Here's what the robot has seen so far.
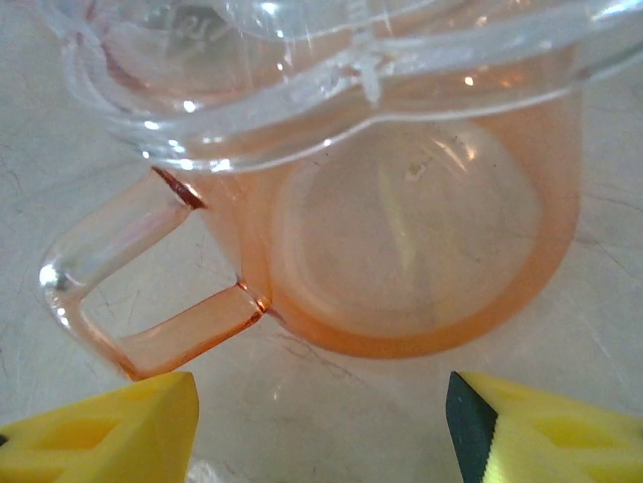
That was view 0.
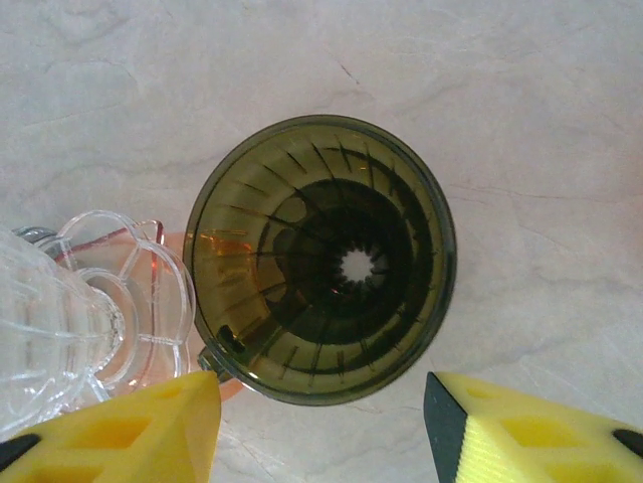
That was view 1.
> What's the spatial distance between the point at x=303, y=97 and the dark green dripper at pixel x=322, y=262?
A straight line from the point at x=303, y=97 to the dark green dripper at pixel x=322, y=262 would be 4.1 inches long.
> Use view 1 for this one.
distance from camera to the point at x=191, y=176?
Judging by eye, the point at x=191, y=176 is 10.5 inches from the camera.
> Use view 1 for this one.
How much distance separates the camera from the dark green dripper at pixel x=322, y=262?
The dark green dripper at pixel x=322, y=262 is at a depth of 8.5 inches.
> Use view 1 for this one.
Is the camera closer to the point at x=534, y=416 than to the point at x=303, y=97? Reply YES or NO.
YES
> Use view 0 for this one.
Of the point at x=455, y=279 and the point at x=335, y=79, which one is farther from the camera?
Of the point at x=335, y=79 and the point at x=455, y=279, the more distant from the viewpoint is the point at x=335, y=79.
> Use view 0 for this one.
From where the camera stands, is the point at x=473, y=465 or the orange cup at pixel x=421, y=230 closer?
Of the point at x=473, y=465 and the orange cup at pixel x=421, y=230, nearest the camera position is the point at x=473, y=465.
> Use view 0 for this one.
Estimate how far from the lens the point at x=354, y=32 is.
The point at x=354, y=32 has a depth from the camera of 7.1 inches.
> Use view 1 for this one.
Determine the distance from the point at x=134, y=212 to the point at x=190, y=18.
From the point at x=134, y=212 to the point at x=190, y=18 it is 5.7 inches.
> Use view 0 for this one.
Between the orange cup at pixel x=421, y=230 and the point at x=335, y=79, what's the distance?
The distance separating the orange cup at pixel x=421, y=230 and the point at x=335, y=79 is roughly 3.2 inches.
